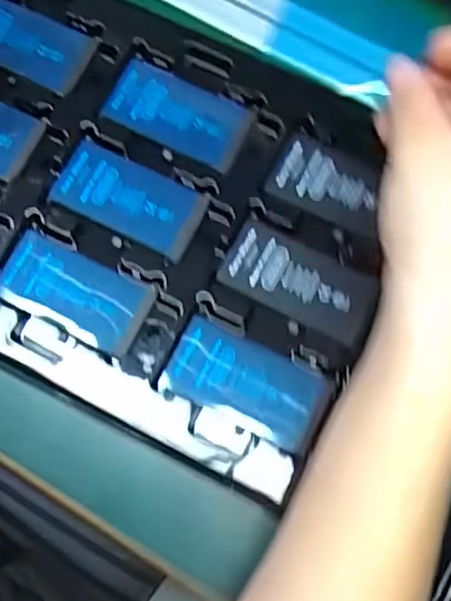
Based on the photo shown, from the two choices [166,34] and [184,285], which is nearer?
[184,285]

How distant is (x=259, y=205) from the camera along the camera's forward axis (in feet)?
1.163

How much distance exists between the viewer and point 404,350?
25.7 centimetres

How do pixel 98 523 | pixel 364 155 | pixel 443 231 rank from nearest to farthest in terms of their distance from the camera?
pixel 443 231 → pixel 98 523 → pixel 364 155

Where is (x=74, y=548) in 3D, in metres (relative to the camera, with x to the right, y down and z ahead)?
(-0.106, 0.174, 0.409)

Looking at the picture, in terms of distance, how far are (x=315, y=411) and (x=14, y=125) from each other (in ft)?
0.799

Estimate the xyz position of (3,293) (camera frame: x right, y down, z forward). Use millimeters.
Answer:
(-125, -4, 335)

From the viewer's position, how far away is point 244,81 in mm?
380

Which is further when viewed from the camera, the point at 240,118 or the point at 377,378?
the point at 240,118

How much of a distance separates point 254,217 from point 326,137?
6.5 cm

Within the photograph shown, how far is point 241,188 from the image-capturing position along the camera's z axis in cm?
35.7

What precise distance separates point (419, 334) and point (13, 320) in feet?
0.699

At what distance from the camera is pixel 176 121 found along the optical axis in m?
0.371

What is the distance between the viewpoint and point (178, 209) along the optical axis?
355 mm

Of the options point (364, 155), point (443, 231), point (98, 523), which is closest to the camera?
point (443, 231)

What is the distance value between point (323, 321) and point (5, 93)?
0.234m

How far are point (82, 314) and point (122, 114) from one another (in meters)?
0.124

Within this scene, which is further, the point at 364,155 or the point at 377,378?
the point at 364,155

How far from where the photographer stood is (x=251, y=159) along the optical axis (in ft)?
1.189

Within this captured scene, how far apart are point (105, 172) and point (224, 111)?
8.1 cm

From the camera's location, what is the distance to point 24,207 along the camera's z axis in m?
0.345

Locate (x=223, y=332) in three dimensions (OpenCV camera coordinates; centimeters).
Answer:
(-0.2, 1.8, 33.6)

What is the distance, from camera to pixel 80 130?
1.188 ft
